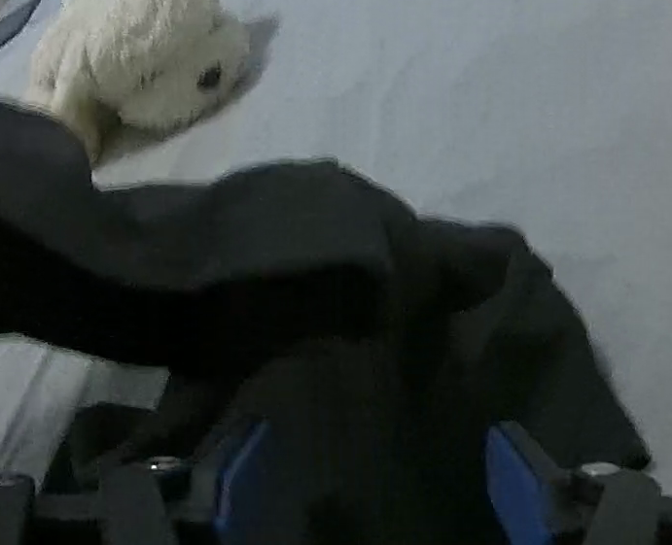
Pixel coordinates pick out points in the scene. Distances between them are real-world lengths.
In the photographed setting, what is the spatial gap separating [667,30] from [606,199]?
12.4cm

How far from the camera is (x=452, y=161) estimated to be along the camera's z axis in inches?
13.21

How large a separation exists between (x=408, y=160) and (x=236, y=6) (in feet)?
1.320

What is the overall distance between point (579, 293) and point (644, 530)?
0.600 feet

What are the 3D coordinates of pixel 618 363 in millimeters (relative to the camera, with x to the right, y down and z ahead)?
(92, 30, 221)

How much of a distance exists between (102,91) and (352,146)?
236 mm

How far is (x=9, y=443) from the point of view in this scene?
0.357 meters

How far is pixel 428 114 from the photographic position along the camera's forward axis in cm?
37.4

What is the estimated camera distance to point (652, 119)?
0.288 metres

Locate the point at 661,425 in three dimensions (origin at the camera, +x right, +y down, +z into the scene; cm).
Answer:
(9.8, 4.7, 19.8)

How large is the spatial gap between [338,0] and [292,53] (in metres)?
0.072

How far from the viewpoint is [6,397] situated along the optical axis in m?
0.387

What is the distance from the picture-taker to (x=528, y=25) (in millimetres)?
388

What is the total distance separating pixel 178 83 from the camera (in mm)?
507

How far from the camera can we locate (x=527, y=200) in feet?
0.962

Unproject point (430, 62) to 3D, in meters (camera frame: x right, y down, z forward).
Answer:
(0.055, -0.124, 0.411)

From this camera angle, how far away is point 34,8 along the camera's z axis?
138.4 cm
